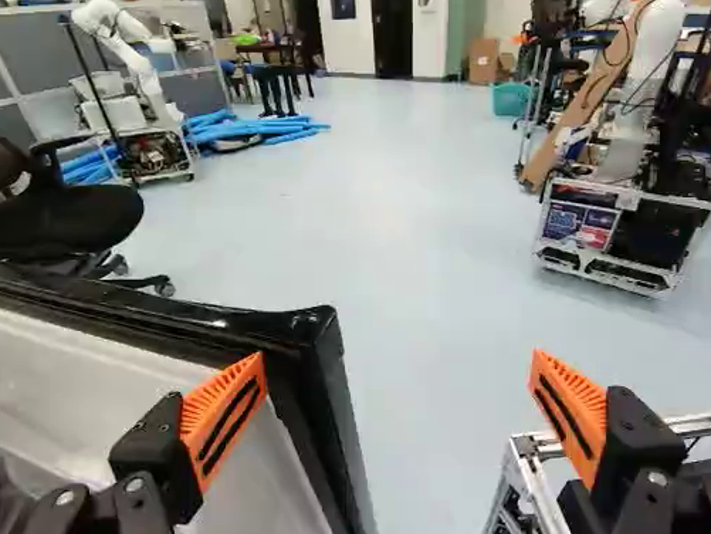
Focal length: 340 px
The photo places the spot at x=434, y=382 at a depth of 107 cm.
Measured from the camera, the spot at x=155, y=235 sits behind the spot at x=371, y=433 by 124 cm.
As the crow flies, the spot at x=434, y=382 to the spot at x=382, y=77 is 769 cm.
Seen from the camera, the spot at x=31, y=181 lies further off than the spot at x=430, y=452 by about 62 cm.
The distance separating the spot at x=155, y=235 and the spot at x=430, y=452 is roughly 203 cm.
